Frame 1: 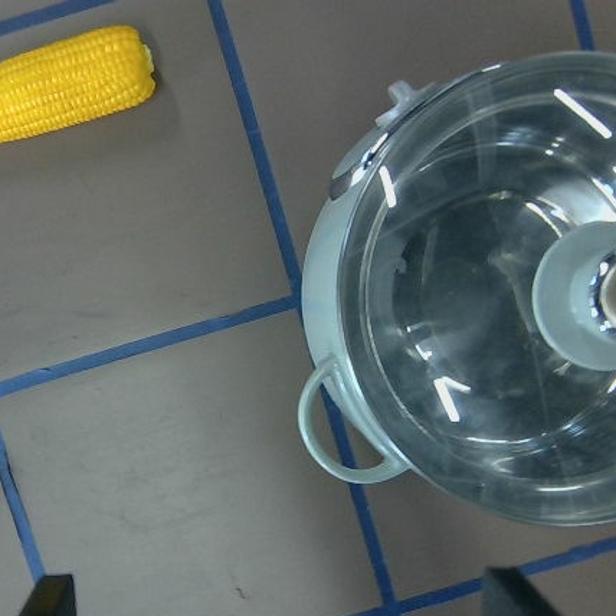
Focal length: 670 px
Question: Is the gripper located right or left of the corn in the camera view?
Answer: Right.

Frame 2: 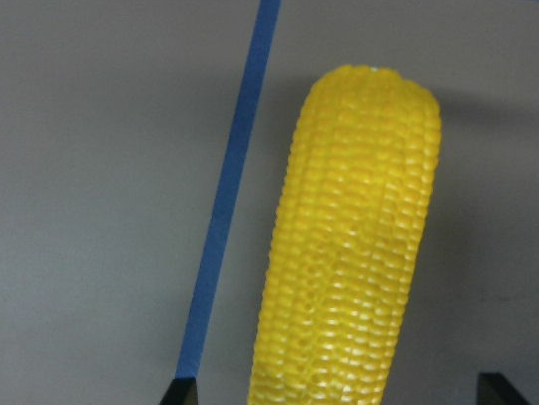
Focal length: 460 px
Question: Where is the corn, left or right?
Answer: Right.

